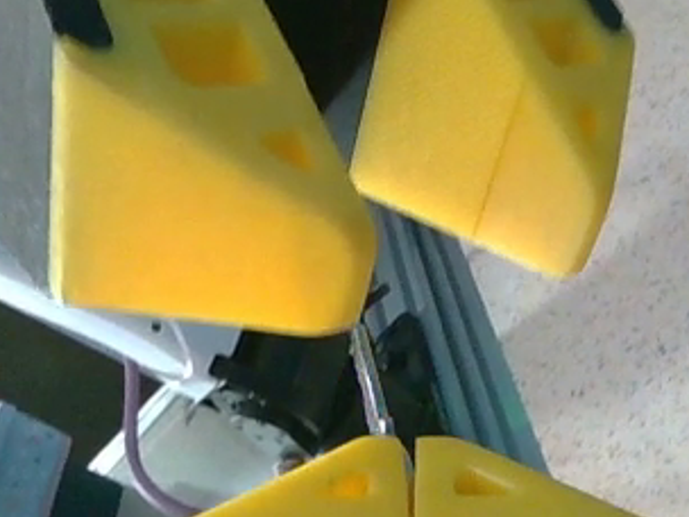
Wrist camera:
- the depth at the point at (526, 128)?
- Depth: 4.6 inches.
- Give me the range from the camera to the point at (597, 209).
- It's 4.3 inches away.
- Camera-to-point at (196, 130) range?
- The point at (196, 130) sits about 3.5 inches away.
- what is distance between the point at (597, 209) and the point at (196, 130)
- Best guess: 2.0 inches.
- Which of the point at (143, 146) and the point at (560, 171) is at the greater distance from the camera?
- The point at (560, 171) is further away.
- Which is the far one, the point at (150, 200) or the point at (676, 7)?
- Farther: the point at (676, 7)
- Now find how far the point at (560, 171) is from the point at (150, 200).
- It comes to 2.0 inches.
